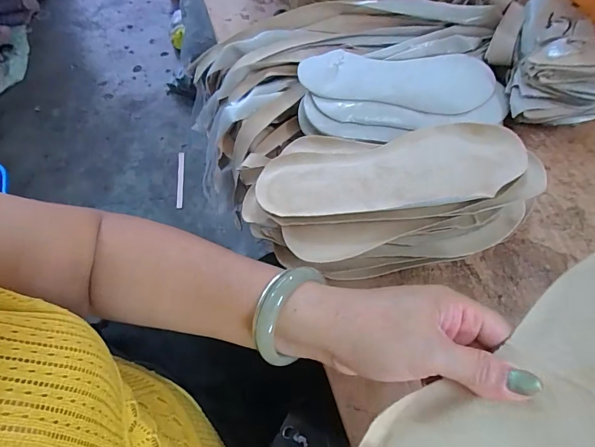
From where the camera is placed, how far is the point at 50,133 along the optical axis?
1.548m

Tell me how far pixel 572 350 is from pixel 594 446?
45 mm

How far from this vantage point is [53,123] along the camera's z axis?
1564 millimetres

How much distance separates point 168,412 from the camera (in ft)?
0.974

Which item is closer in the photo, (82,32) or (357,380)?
(357,380)

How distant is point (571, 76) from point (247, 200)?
1.226 feet

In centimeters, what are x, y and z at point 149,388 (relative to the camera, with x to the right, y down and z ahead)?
(-12.4, 13.9, 31.0)

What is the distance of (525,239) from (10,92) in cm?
205.6

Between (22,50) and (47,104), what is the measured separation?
57.9cm

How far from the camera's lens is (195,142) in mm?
1436

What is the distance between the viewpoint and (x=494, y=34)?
473mm

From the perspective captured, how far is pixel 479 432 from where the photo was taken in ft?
0.674

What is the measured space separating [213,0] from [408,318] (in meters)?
0.679

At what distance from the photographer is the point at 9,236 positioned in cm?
25.7

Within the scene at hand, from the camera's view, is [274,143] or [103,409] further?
[274,143]

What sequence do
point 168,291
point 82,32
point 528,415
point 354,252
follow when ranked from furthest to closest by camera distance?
point 82,32, point 354,252, point 168,291, point 528,415

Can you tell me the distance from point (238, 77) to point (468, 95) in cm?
28.2

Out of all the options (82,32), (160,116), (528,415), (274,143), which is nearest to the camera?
(528,415)

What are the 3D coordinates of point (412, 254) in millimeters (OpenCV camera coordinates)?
(105, 28, 337)

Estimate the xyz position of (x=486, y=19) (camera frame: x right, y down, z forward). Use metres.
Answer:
(0.243, -0.264, 0.477)

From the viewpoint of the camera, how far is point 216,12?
2.073 feet

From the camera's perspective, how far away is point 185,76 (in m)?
1.504

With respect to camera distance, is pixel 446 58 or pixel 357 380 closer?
pixel 357 380
